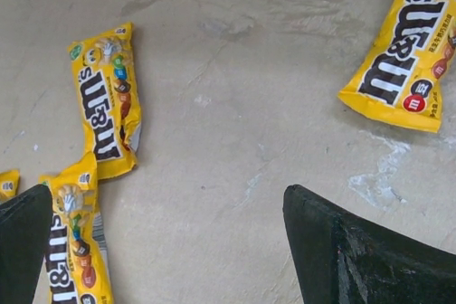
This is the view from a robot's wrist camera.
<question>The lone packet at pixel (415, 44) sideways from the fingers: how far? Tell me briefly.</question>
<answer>Laterally, the lone packet at pixel (415, 44) lies away from the gripper tips by 159mm right.</answer>
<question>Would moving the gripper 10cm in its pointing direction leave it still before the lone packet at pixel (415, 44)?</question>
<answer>yep</answer>
